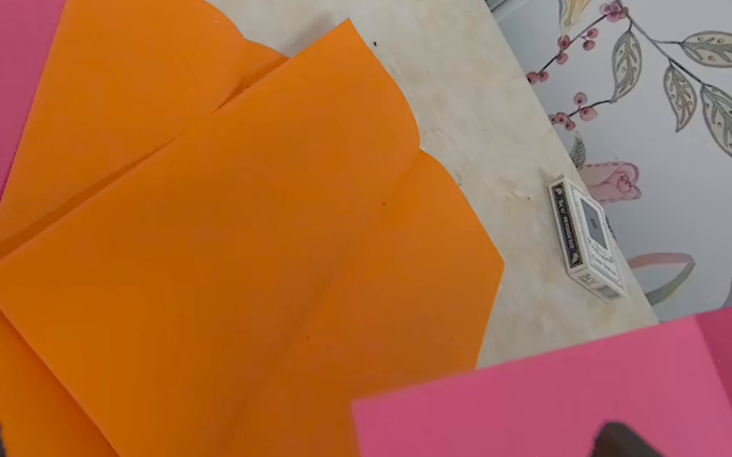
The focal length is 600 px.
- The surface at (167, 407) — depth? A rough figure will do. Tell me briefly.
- About 23 cm.
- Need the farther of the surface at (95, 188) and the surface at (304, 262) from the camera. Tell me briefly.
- My answer is the surface at (304, 262).
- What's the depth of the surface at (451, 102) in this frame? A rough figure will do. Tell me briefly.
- Maybe 51 cm.
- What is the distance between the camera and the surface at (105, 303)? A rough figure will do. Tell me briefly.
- 22 cm, roughly.
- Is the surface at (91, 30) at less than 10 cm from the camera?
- Nope.
